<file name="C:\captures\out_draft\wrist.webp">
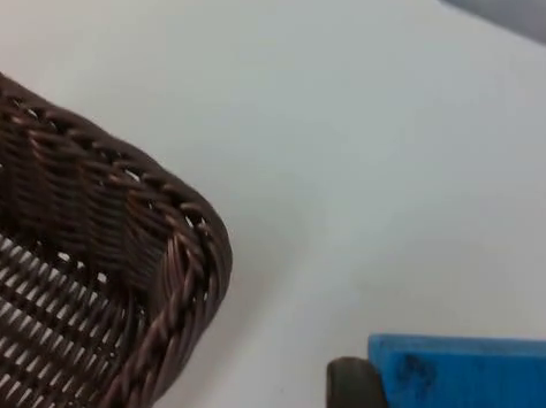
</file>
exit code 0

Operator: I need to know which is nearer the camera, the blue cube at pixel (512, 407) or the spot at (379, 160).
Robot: blue cube at pixel (512, 407)
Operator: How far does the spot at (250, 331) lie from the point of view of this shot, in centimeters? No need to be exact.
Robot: 42
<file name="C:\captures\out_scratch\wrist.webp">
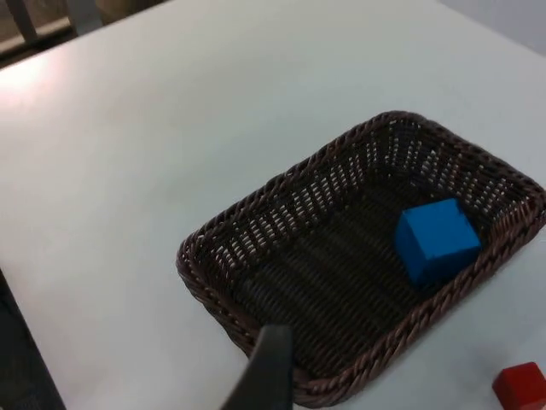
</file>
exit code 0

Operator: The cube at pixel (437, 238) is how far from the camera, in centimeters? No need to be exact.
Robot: 44
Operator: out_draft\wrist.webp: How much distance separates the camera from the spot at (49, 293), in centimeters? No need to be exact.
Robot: 41
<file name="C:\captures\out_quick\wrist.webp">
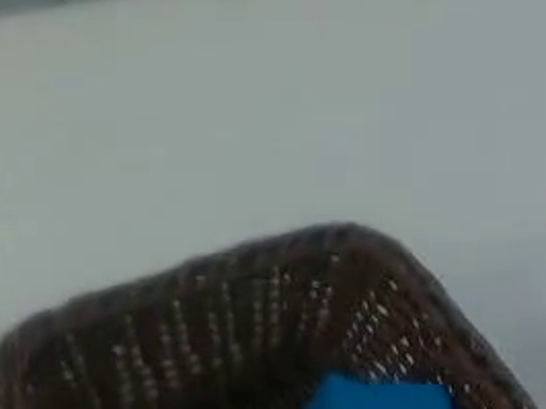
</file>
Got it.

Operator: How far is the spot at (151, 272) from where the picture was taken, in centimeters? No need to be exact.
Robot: 59
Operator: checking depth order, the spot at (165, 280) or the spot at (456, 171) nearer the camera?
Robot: spot at (165, 280)
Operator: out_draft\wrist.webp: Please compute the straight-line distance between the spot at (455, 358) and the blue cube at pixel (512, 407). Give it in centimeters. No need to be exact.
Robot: 1
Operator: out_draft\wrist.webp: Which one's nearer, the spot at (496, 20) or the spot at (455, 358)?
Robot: spot at (455, 358)
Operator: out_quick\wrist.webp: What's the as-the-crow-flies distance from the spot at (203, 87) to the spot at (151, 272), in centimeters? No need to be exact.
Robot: 14
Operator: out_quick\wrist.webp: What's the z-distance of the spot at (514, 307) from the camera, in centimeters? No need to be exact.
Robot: 62
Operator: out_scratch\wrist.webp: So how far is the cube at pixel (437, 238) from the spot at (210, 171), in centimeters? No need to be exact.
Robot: 27
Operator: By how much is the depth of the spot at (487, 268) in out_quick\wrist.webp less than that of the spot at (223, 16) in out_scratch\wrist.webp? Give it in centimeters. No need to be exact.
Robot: 16
